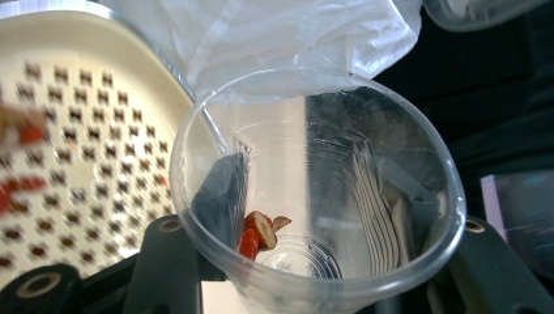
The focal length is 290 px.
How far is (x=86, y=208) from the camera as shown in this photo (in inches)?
5.72

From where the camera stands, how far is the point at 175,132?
193 mm

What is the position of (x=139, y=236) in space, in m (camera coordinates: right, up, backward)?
(-0.080, -0.047, -0.166)

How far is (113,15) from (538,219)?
2.401m

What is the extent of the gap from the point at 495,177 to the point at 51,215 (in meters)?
2.173

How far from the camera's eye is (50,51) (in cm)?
13.9

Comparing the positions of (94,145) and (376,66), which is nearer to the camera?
(94,145)

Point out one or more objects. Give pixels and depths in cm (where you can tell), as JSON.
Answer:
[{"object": "clear plastic cup", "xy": [327, 196]}, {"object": "perforated strainer", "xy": [85, 131], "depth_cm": 15.0}]

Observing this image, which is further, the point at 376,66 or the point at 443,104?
the point at 443,104

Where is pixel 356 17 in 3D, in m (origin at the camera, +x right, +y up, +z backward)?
(0.047, 0.083, -0.169)

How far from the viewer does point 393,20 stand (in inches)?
7.07

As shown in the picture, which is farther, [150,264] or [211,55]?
[211,55]

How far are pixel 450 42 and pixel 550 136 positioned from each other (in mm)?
805

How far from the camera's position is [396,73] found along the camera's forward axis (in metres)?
1.479

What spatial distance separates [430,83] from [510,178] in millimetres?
878

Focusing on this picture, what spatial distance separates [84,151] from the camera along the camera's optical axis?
0.487ft

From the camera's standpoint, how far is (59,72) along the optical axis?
0.472ft

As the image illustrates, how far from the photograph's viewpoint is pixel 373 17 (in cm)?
17.2
